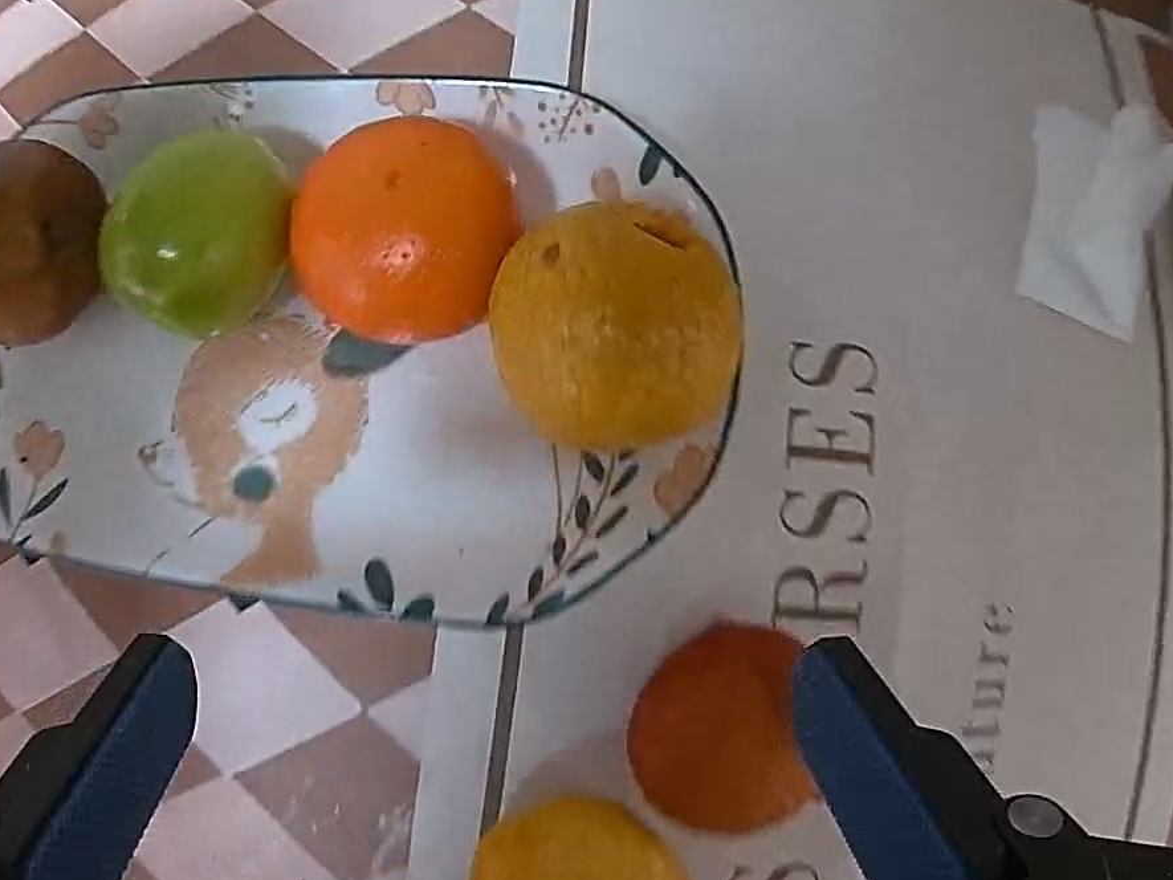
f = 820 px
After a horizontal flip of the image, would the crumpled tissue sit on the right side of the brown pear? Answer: no
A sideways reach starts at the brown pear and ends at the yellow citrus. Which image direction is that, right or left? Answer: right
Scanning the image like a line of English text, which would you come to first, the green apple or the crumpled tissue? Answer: the green apple
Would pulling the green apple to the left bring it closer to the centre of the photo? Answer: no
